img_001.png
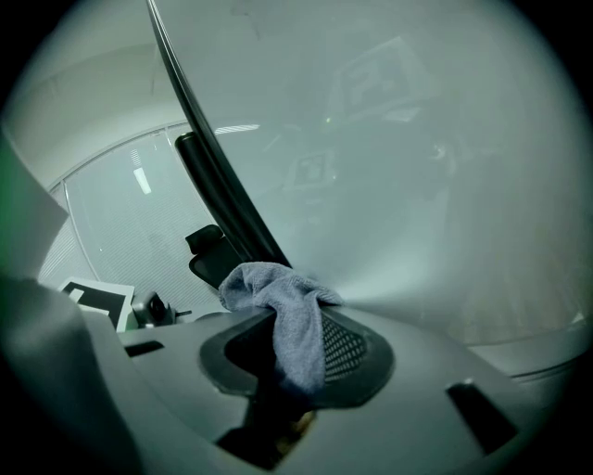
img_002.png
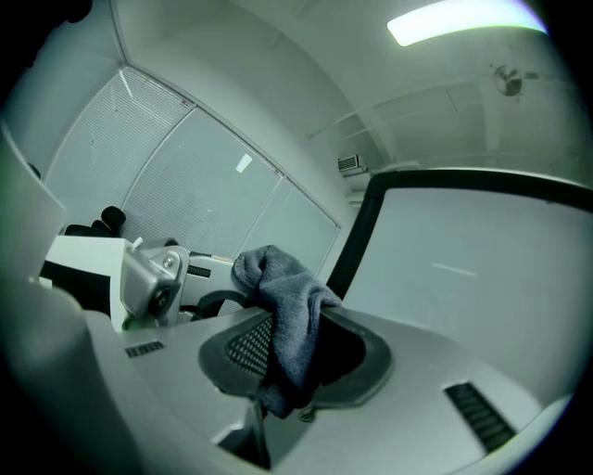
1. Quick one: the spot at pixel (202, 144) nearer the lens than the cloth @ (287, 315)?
no
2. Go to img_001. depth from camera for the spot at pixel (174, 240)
It's about 91.2cm away.
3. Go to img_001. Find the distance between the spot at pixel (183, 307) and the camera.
The spot at pixel (183, 307) sits about 85.7cm away.
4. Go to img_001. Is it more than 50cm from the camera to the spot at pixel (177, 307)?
yes
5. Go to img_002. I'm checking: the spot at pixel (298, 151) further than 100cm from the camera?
yes
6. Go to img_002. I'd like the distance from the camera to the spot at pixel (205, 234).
It's about 107.8cm away.
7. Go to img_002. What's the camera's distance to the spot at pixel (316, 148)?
152.0cm or so.
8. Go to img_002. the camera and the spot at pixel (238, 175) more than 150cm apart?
no
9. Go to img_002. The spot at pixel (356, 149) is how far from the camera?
Maybe 176.1cm.
